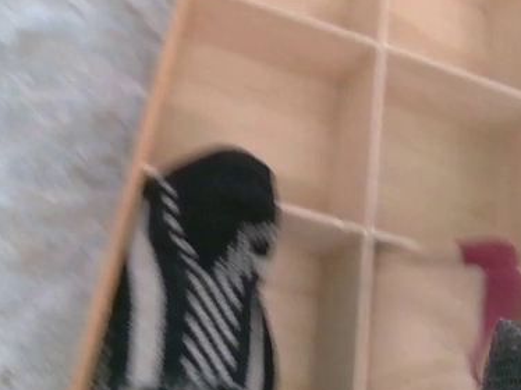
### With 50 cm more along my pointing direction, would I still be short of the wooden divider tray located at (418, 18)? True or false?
false

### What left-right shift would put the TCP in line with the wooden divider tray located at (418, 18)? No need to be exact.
right: 0.13 m

